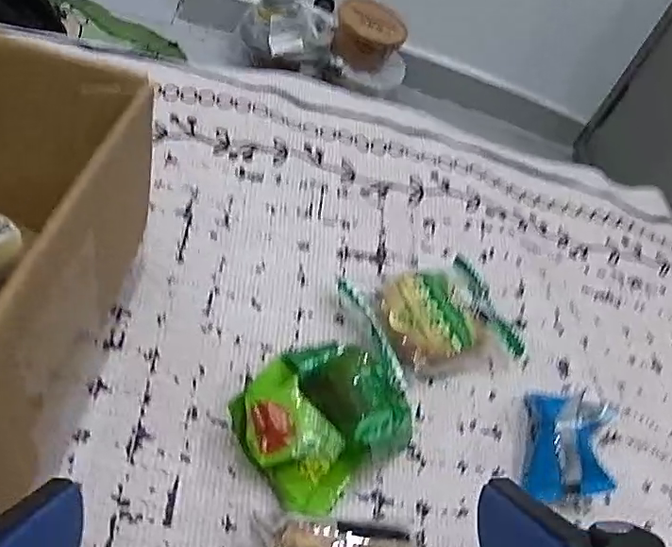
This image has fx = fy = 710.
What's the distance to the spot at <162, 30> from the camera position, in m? The depth is 1.246 m.
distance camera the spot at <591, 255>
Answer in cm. It's about 41.6 cm away.
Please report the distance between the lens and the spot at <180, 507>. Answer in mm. Close to 237 mm.
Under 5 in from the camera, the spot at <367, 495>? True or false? false
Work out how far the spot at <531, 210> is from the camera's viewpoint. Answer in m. It's 0.428 m away.
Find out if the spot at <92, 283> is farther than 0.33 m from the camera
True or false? false
